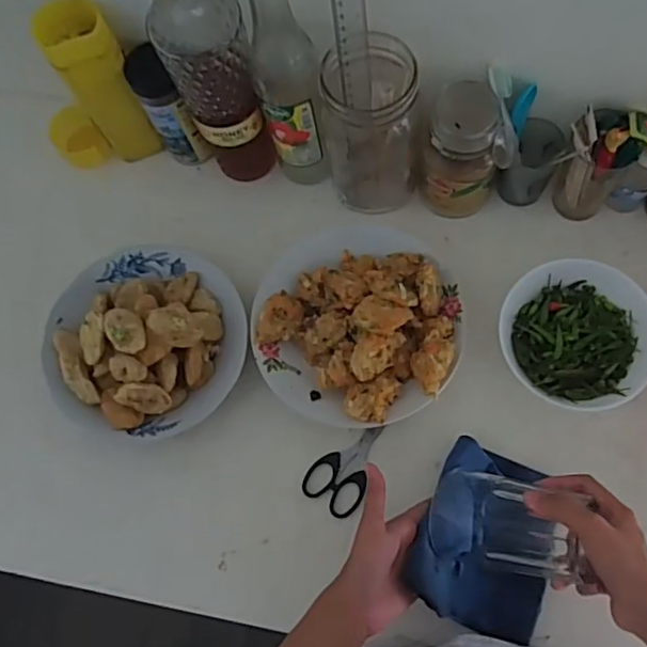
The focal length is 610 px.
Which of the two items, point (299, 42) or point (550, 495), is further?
point (299, 42)

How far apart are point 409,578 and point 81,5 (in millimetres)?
574

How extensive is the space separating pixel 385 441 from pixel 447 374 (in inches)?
3.72

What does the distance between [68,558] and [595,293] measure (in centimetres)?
56.7

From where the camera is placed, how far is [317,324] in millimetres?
585

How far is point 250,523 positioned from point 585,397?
0.336m

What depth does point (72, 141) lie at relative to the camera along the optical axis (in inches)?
28.80

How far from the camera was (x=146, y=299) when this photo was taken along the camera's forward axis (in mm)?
613

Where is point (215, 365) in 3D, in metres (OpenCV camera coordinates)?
(-0.105, 0.043, 0.605)

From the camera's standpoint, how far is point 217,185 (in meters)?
0.707

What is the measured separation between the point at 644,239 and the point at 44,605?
1.323m

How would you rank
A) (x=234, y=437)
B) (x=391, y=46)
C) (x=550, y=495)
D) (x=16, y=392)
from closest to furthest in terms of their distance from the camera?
(x=550, y=495) < (x=391, y=46) < (x=234, y=437) < (x=16, y=392)

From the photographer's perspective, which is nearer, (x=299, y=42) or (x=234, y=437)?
(x=299, y=42)

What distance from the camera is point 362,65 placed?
53.4 centimetres

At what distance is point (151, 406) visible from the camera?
1.886ft

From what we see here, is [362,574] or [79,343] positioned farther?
[79,343]

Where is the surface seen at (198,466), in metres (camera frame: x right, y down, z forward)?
(-0.120, 0.138, 0.587)

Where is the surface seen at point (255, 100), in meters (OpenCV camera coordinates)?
(-0.061, -0.204, 0.584)

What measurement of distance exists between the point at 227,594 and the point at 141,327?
25.8cm

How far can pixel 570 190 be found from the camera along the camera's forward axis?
0.594 m

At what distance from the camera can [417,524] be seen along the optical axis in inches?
19.26

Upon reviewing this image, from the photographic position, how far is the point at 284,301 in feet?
1.963

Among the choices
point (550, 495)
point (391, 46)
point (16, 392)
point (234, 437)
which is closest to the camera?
point (550, 495)
